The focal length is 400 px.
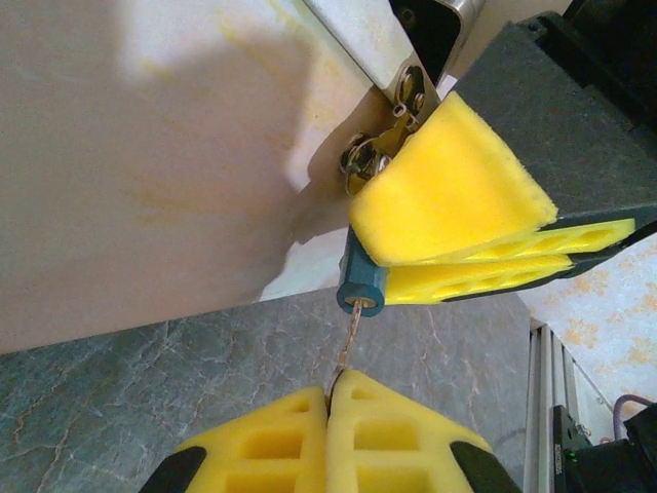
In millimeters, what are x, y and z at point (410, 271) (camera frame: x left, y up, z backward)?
(-23, -6, -107)

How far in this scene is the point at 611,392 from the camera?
0.666 m

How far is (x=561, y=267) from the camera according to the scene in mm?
117

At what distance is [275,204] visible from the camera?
0.096m

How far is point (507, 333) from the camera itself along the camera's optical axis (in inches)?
20.90

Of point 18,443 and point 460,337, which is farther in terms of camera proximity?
point 460,337

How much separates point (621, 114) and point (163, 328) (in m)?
0.193

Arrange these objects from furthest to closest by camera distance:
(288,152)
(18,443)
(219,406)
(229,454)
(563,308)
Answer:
(563,308) → (219,406) → (18,443) → (288,152) → (229,454)

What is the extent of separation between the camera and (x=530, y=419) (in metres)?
0.438

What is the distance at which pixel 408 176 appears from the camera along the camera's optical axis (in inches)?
3.30

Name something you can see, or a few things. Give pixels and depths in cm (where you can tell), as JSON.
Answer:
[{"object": "thin pale gold key", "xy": [349, 344]}, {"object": "small blue padlock", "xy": [361, 289], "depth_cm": 8.8}]

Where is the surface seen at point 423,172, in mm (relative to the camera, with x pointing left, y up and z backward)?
(-21, 16, -83)

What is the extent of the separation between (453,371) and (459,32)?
1.019ft

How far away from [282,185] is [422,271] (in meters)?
0.044

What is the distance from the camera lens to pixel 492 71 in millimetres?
91

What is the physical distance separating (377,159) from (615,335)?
0.723 metres

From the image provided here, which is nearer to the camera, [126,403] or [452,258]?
[452,258]

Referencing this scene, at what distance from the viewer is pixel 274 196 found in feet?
0.305
